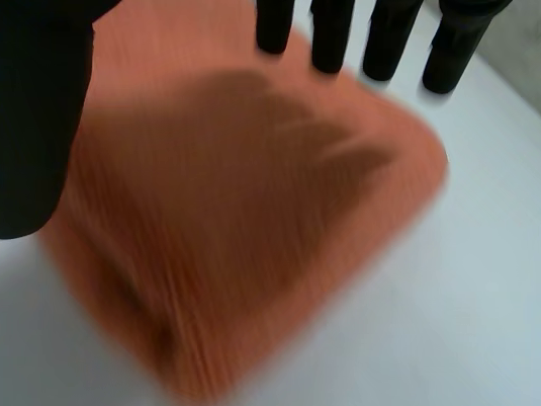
The spot at pixel (80, 330) — depth?
A) 11.6 cm B) 24.5 cm
A
Identify whichever of the spot at pixel (458, 381) and the spot at pixel (447, 181) lies farther from the camera.
A) the spot at pixel (458, 381) B) the spot at pixel (447, 181)
B
Give me the depth of the spot at pixel (78, 305).
A) 11.8 cm B) 6.9 cm
A
Say which is more distant from the camera: the spot at pixel (467, 350) or the spot at pixel (466, 208).
A) the spot at pixel (467, 350) B) the spot at pixel (466, 208)
B
what depth is the spot at pixel (483, 204) at
A) 3.3 cm B) 14.8 cm C) 7.0 cm D) 31.1 cm
D
What is the direct line distance between the spot at pixel (80, 330) and the spot at pixel (467, 350)?
A) 18.1 cm B) 9.2 cm
A
